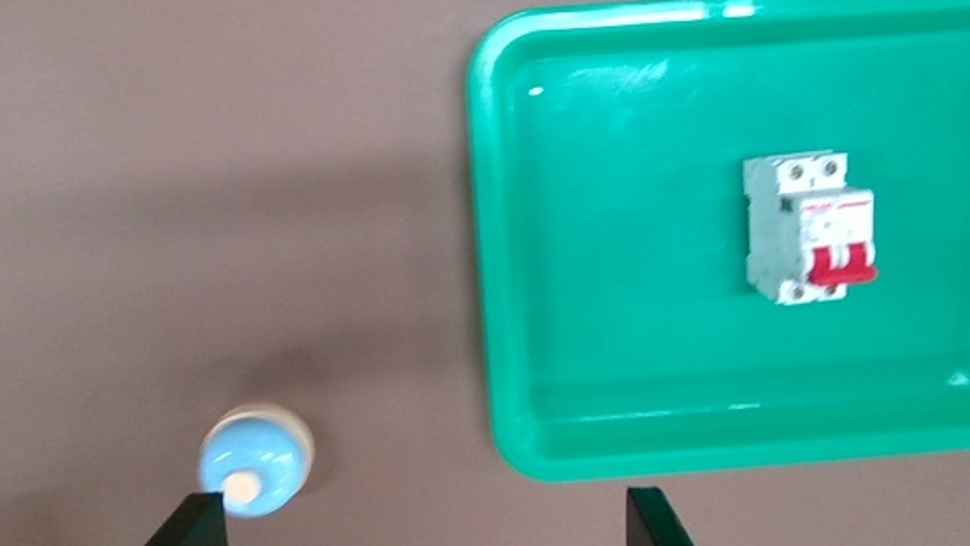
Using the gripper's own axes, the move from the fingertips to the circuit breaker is 18 centimeters right, 4 centimeters up and 17 centimeters forward.
